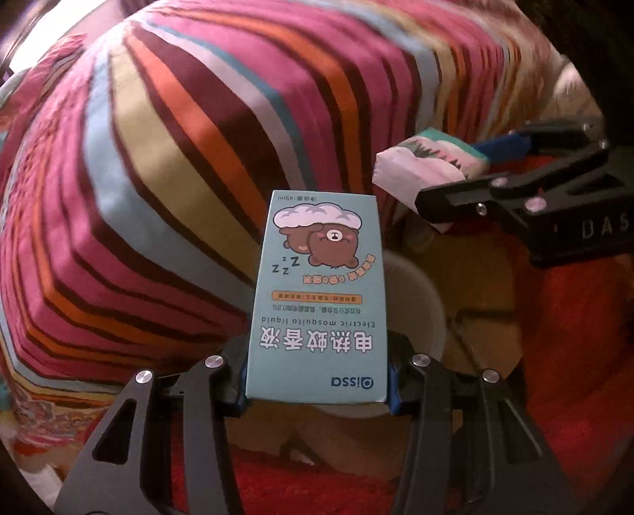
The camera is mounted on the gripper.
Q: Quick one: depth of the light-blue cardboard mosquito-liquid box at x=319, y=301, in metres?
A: 0.076 m
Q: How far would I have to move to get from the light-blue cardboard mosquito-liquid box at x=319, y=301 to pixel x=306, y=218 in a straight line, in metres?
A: 0.032 m
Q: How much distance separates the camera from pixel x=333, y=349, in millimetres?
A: 70 mm
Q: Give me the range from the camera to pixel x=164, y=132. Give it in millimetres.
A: 116 mm
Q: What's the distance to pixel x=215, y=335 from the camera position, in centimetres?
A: 29.3 cm
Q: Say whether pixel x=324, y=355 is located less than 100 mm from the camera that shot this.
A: yep
